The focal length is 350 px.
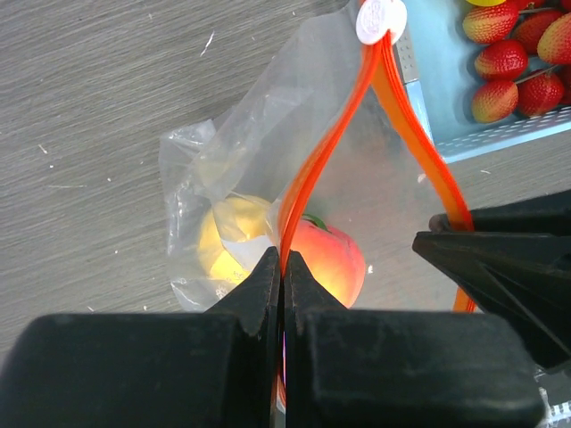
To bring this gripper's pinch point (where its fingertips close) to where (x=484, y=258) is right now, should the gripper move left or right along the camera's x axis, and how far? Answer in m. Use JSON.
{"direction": "right", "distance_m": 0.086}

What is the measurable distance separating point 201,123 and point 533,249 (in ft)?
0.927

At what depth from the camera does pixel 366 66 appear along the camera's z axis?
0.408 ft

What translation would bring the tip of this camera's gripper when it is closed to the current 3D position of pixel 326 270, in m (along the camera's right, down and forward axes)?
(0.030, 0.019, 0.082)

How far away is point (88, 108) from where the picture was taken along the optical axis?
32.5 centimetres

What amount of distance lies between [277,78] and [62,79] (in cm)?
19.8

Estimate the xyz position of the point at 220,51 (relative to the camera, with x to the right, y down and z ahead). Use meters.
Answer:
(-0.060, -0.151, 0.320)

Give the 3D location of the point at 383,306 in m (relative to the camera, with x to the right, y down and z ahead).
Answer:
(0.104, 0.097, 0.372)

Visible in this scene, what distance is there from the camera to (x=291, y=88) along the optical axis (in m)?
0.331

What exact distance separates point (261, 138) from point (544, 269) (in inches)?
10.24

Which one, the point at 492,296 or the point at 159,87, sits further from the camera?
the point at 159,87

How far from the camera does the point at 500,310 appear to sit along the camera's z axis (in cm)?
15.9

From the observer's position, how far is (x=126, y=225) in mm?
347

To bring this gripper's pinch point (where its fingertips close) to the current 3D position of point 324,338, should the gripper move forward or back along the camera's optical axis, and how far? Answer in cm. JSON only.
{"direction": "back", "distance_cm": 11.6}

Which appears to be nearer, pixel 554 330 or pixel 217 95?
pixel 554 330

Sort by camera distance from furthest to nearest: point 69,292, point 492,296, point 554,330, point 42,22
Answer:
point 69,292
point 42,22
point 492,296
point 554,330

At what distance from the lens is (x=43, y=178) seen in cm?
33.6

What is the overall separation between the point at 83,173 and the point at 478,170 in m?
0.390

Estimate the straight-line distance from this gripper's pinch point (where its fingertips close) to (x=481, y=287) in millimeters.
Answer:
96

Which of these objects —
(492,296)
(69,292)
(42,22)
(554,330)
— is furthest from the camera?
(69,292)

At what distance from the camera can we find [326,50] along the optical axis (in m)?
0.324

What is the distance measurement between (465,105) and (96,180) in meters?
0.364

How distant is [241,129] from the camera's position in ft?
1.096

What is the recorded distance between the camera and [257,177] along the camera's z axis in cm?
34.1

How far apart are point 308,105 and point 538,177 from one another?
9.65 inches

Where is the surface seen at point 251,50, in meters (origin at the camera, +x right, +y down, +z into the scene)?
(-0.032, -0.152, 0.321)

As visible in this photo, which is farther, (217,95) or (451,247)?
(217,95)
